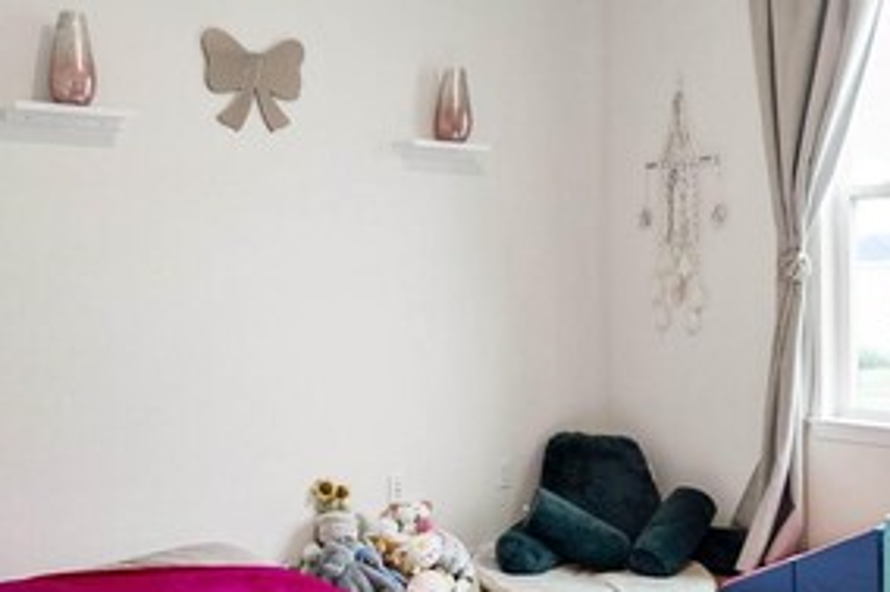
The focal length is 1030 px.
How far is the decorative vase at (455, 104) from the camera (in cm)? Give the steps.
Edge pixels: (456, 66), (451, 145)
Real span ≈ 30.9 cm
Apparent span = sqrt((456 - 451)^2 + (145 - 66)^2) = 79 px
Distance from the camera = focal length * real span / apparent span = 1030 * 30.9 / 79 = 402.9 cm
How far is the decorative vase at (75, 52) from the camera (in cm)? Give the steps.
Edge pixels: (72, 10), (72, 107)
Real span ≈ 29.8 cm
Apparent span = 107 - 10 = 97 px
Distance from the camera = focal length * real span / apparent span = 1030 * 29.8 / 97 = 316.4 cm
